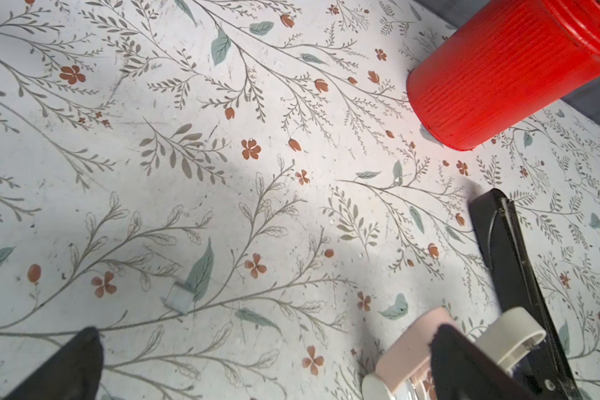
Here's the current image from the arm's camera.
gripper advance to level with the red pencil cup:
202 mm
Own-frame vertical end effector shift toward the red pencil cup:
up
